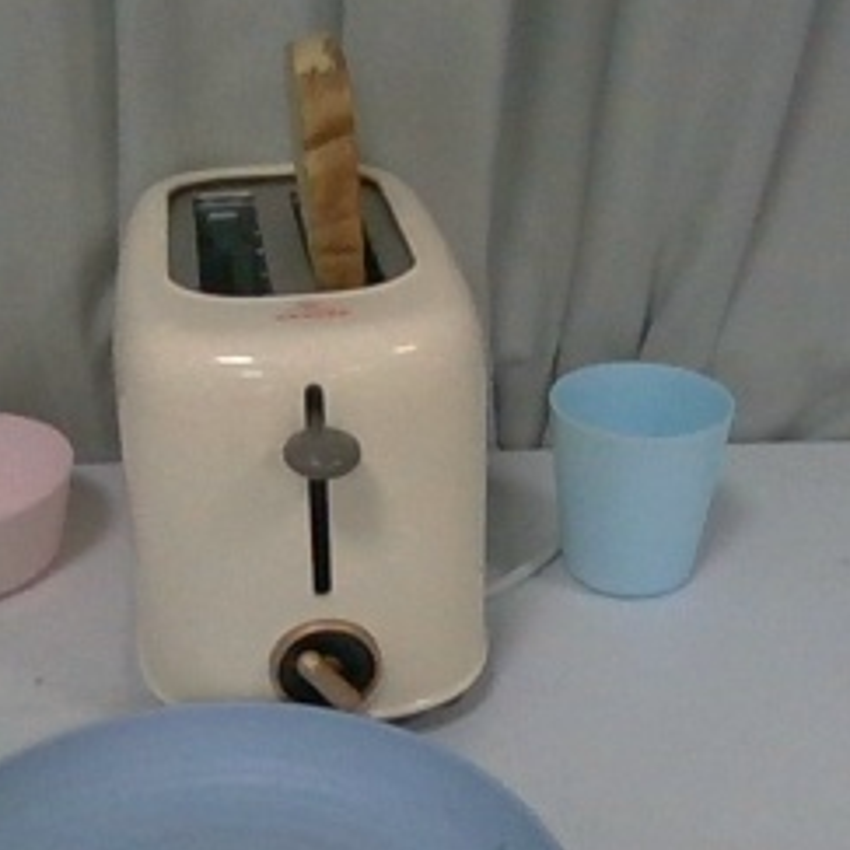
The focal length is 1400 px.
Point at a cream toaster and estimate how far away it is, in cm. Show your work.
Pixel: (299, 418)
Endpoints: (124, 442), (484, 442)
Apparent size = 484 - 124 = 360 px
Actual size: about 12.5 cm
Distance from the camera = focal length * actual size / apparent size = 1400 * 12.5 / 360 = 48.6 cm
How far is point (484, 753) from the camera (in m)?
0.522
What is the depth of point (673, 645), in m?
0.578
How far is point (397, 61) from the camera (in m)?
0.591
